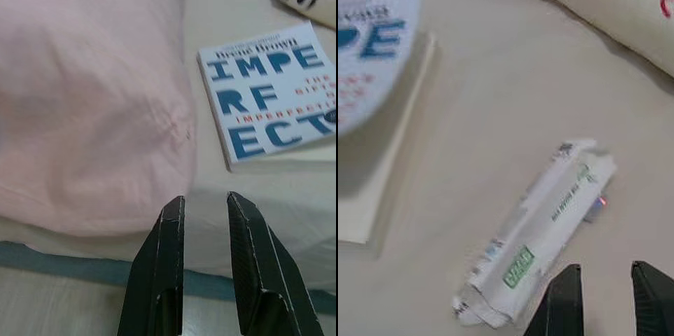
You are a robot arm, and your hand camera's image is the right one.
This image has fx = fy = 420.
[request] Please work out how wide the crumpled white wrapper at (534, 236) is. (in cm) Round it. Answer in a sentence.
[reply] To fit around the crumpled white wrapper at (534, 236), the fingers should spread 3cm.
